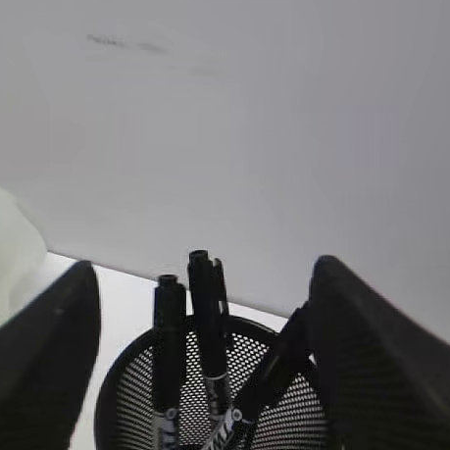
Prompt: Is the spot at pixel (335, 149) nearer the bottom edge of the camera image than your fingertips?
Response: no

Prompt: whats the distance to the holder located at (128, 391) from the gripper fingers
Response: 84 millimeters

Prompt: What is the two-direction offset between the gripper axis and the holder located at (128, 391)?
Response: left 30 millimeters, then down 70 millimeters

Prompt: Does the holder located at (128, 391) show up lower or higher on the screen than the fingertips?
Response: lower

